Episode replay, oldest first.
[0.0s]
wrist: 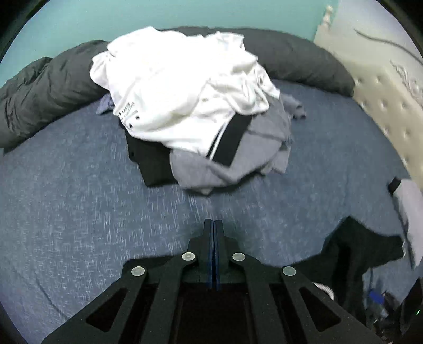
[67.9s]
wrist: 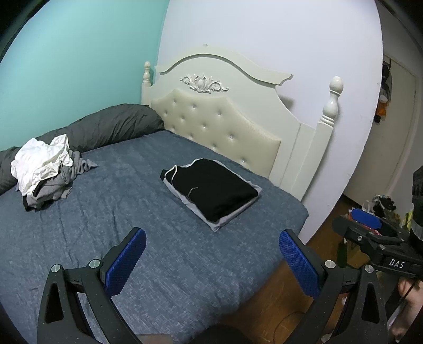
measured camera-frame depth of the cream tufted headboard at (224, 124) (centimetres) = 82.6
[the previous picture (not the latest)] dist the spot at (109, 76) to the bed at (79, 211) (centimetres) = 31.6
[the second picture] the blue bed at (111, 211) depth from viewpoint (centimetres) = 52.9
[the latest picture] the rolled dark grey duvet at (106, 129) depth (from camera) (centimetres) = 86.6
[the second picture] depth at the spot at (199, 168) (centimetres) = 67.6
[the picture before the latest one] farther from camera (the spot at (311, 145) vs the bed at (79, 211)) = spot at (311, 145)
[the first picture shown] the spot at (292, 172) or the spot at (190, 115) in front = spot at (190, 115)
